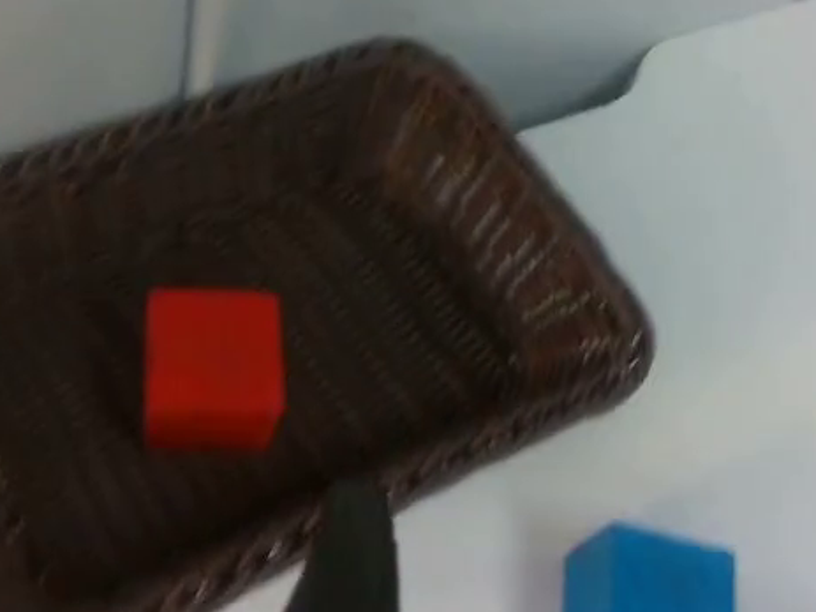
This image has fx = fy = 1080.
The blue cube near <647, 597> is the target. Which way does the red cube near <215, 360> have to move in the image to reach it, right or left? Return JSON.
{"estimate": "right"}
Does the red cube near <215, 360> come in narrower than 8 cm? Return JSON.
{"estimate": true}
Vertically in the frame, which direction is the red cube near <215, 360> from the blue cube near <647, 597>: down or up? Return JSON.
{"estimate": "up"}
